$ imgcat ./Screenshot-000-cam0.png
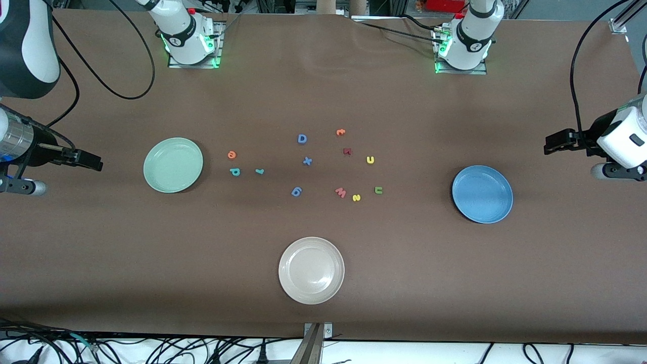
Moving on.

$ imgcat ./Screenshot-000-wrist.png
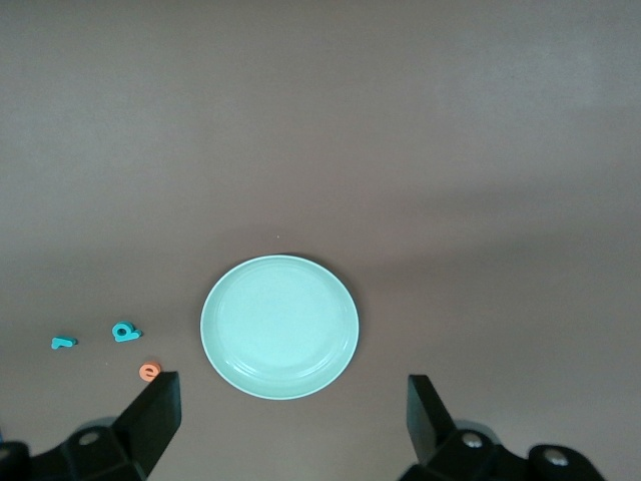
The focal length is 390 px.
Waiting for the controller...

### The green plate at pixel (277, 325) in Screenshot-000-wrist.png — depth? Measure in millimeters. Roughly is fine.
510 mm

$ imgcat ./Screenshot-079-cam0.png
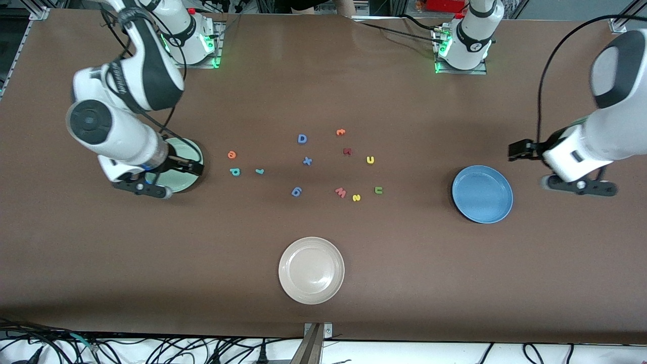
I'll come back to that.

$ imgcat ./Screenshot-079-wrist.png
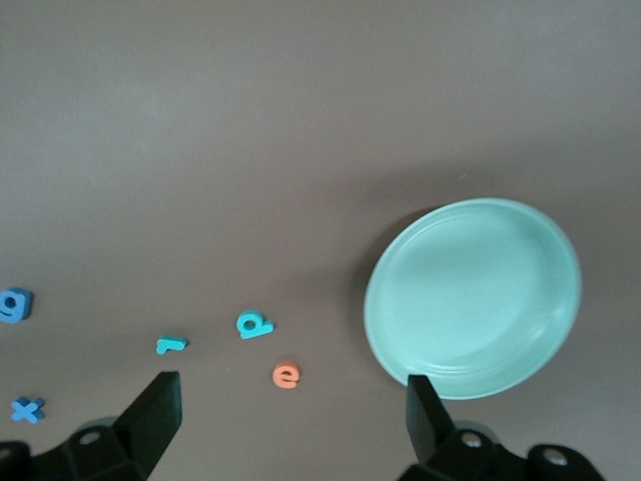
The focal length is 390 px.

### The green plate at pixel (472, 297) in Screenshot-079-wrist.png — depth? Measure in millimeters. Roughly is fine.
375 mm

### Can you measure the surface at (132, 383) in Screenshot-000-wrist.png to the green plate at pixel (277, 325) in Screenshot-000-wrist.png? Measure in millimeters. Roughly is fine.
218 mm

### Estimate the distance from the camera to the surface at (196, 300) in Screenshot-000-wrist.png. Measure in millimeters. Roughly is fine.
500 mm

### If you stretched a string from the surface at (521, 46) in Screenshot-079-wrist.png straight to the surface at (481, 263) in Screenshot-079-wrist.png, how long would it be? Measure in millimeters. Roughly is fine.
189 mm

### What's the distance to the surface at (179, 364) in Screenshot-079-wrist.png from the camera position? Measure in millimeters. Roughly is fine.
385 mm

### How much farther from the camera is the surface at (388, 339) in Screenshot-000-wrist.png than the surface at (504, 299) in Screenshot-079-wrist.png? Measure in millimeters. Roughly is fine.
143 mm

